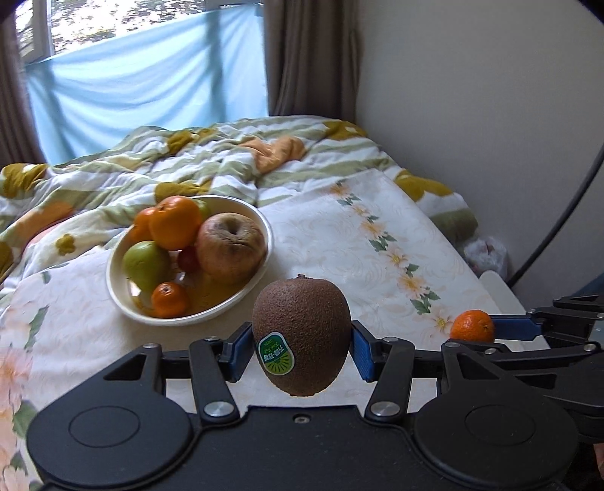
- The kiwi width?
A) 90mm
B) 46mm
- B) 46mm
